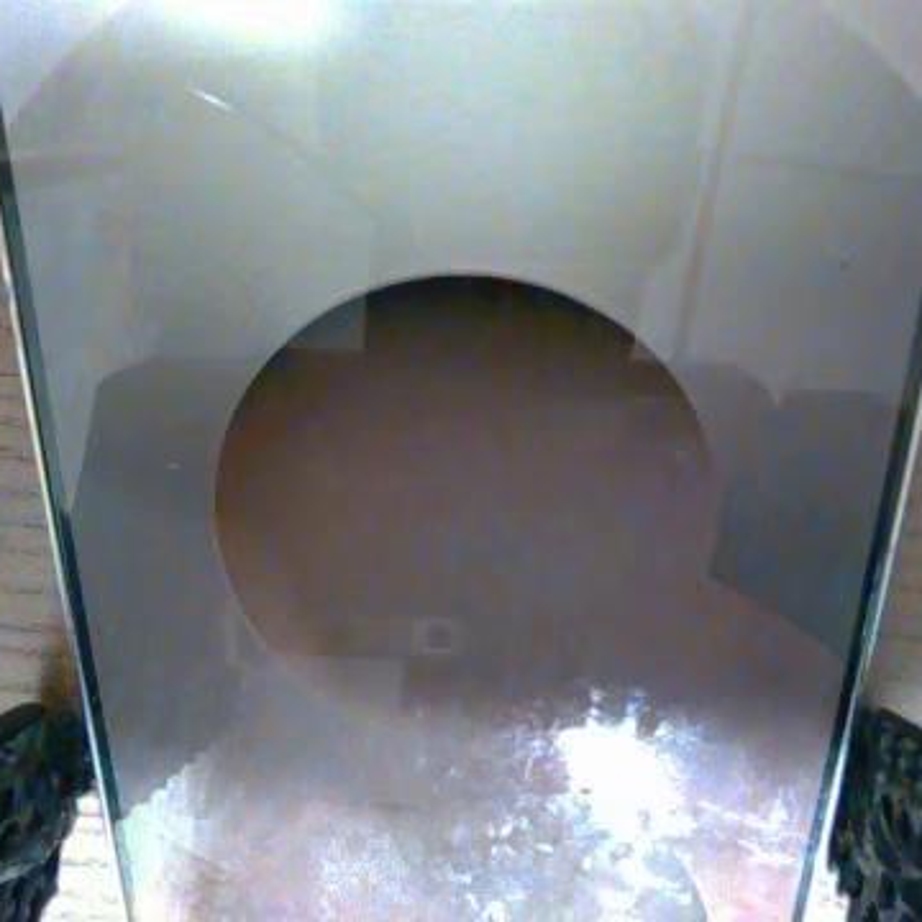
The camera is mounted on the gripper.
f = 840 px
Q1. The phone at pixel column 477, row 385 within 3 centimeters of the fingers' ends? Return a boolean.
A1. False

